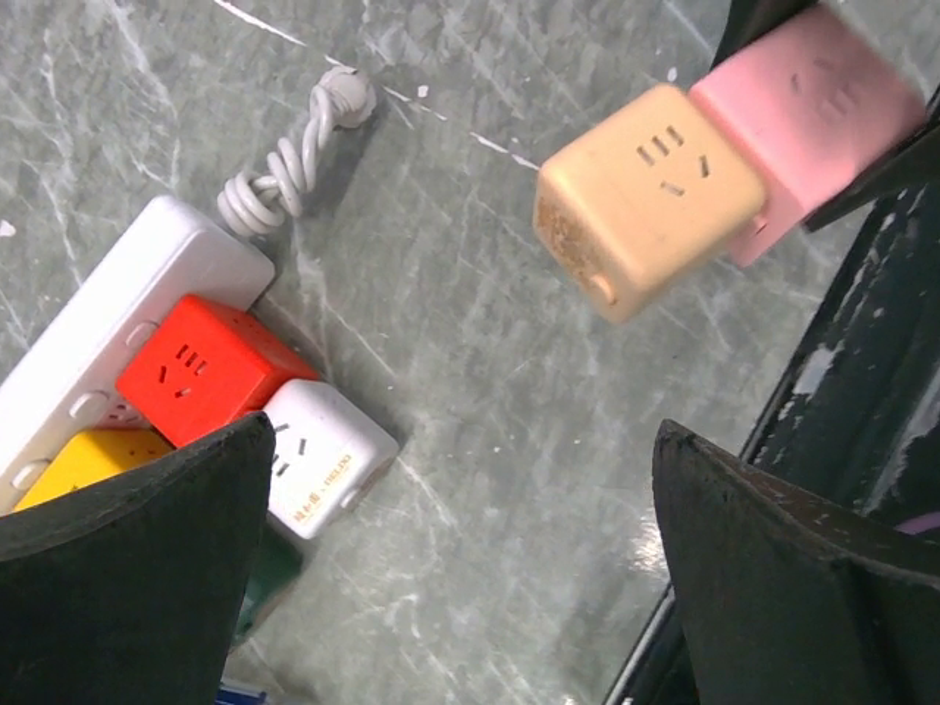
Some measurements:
Prompt: Would moving the gripper rightward in the image take it from the cream cube socket located at (x=332, y=447) toward the pink cube socket located at (x=808, y=102)?
Response: Yes

Prompt: From the camera's view, which side of the beige cube plug should I push, right or left, to slide it away from the cream cube socket located at (x=332, y=447)?
Response: Left

Prompt: Rejecting the object shown lower in the frame, which of the beige cube plug or the cream cube socket located at (x=332, y=447) would be chosen?
Response: The beige cube plug

Prompt: To wedge a folded napkin into the gap between the pink cube socket located at (x=808, y=102) and the beige cube plug, which side of the beige cube plug should it go against, from the camera's view: right or left?
Response: Right

Prompt: Scanning the photo from top to bottom, which of the cream cube socket located at (x=332, y=447) or the beige cube plug would you reach last?
Response: The cream cube socket

